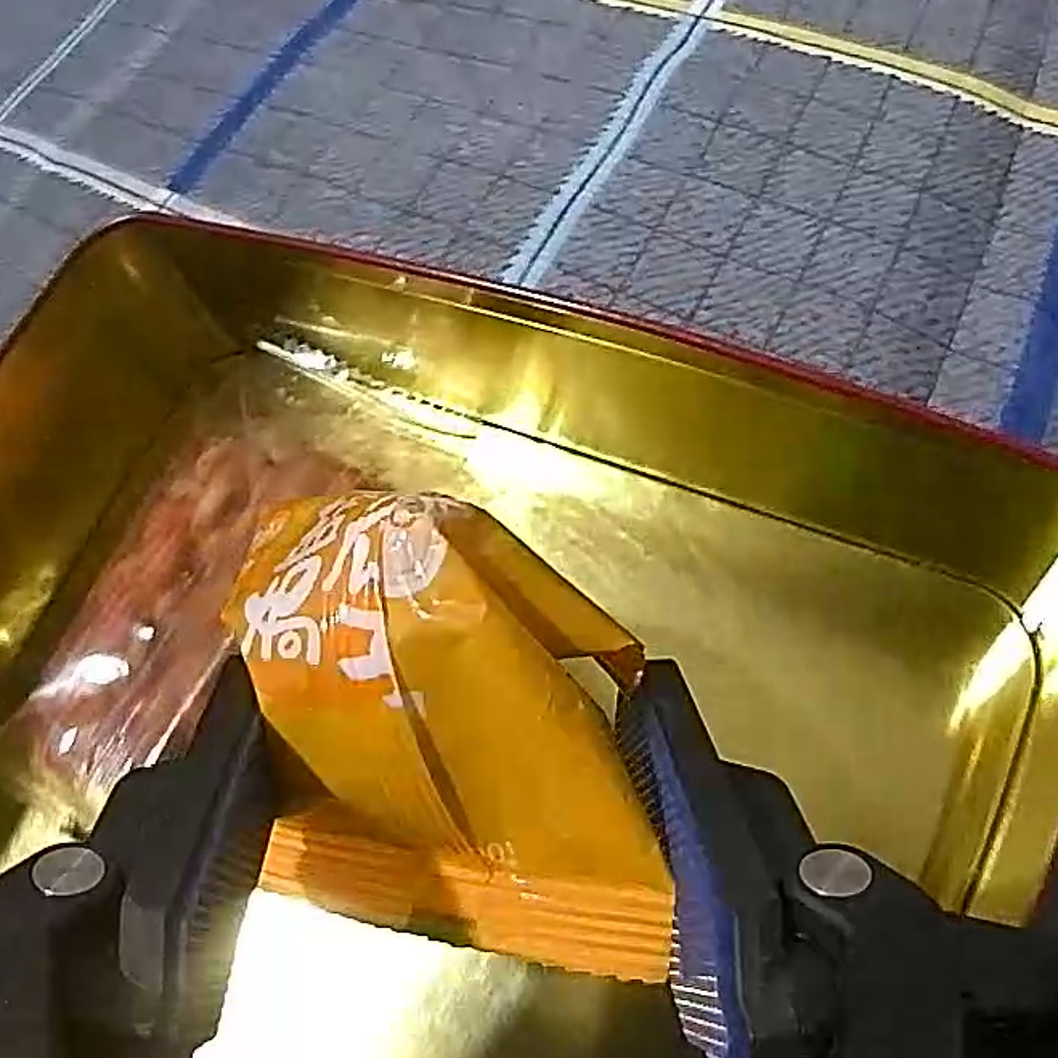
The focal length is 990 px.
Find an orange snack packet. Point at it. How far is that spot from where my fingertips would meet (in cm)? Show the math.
Where the fingertips would meet: pixel (454, 698), depth: about 12.9 cm
Orange snack packet: pixel (455, 784), depth: about 9.5 cm
Ahead = object depth - fingertip depth = 9.5 - 12.9 = -3.4 cm
Right of the fingertips: about 0.0 cm
Down from the fingertips: about 0.0 cm
Straight-line distance = sqrt(ahead^2 + right^2 + down^2) = sqrt((-3.4)^2 + 0.0^2 + 0.0^2) = 3.4 cm
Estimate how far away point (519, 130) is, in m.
0.23
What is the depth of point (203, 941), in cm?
7.4
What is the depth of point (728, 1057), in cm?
6.4
